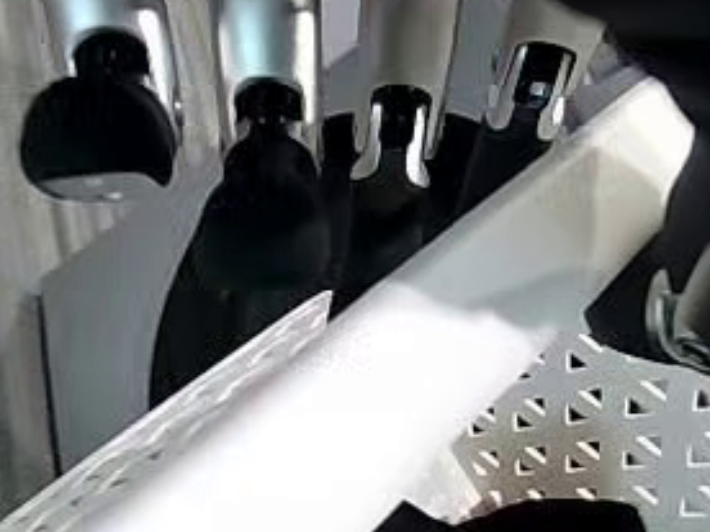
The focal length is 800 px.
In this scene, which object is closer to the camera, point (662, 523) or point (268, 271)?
point (268, 271)

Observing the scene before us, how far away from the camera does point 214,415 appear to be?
2.90 inches

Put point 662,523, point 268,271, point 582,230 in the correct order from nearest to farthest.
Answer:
point 582,230, point 268,271, point 662,523

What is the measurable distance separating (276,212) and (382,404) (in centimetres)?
5.1

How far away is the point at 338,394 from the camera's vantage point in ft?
0.245

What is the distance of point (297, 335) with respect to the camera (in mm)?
143

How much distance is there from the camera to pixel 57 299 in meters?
0.912

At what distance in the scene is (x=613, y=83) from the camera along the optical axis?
0.117 meters

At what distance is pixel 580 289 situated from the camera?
0.318 ft

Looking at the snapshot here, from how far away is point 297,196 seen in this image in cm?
12.2

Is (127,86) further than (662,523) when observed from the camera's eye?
No

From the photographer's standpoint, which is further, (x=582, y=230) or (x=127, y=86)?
(x=127, y=86)

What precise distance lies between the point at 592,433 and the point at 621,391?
1.6 cm

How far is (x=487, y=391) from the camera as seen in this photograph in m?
0.084

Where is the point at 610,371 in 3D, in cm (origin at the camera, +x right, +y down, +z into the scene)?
(5.8, 2.4, 18.0)

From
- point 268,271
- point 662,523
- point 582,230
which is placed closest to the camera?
point 582,230

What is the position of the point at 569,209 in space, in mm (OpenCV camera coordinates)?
(27, -7, 99)

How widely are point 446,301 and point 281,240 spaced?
0.042 metres

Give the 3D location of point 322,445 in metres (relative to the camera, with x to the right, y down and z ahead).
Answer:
(-0.003, 0.016, 0.072)

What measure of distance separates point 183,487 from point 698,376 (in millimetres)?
133

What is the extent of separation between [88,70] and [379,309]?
7.3 centimetres

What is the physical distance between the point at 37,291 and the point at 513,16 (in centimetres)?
93.0

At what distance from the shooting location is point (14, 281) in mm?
940
